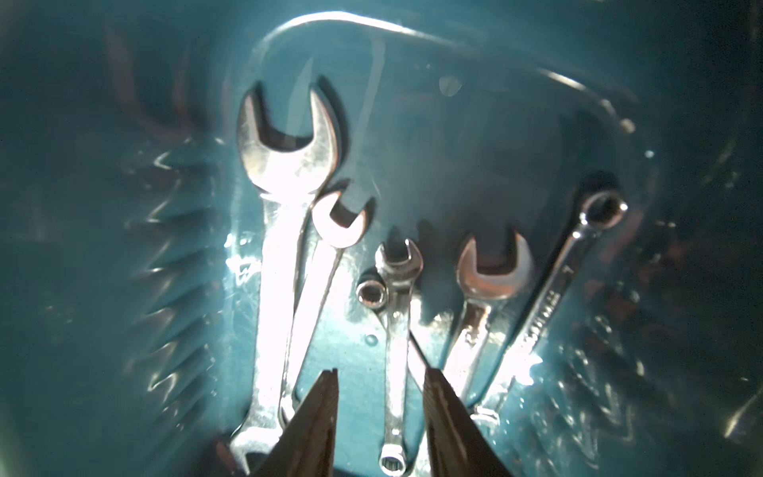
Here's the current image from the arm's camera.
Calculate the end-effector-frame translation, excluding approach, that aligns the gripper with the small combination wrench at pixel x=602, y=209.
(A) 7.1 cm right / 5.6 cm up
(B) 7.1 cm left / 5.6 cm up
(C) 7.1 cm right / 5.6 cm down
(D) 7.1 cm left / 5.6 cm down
A
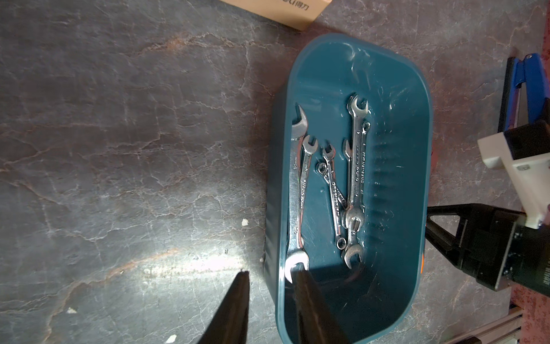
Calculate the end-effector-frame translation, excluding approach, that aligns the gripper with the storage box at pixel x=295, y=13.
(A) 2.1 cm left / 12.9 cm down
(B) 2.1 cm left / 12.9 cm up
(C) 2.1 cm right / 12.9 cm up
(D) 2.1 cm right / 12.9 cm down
C
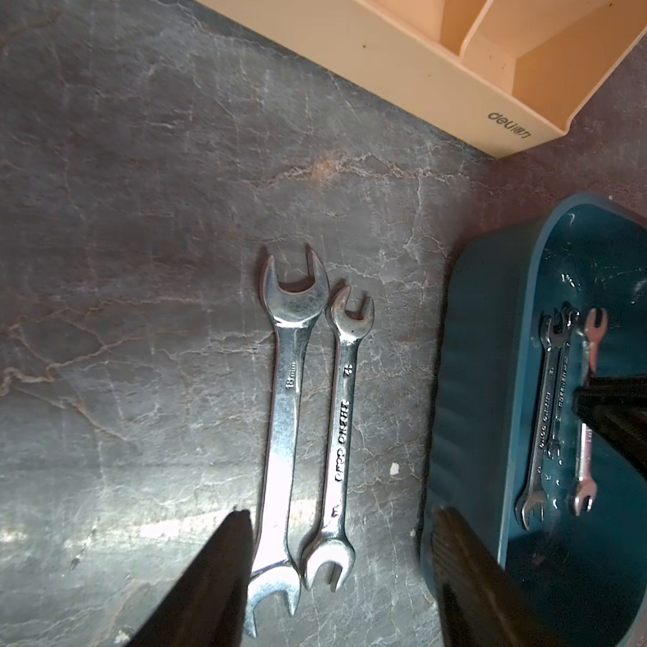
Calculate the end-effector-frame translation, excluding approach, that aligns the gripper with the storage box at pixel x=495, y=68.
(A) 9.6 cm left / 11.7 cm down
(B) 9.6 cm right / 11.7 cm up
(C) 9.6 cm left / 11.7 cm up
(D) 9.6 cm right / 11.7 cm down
B
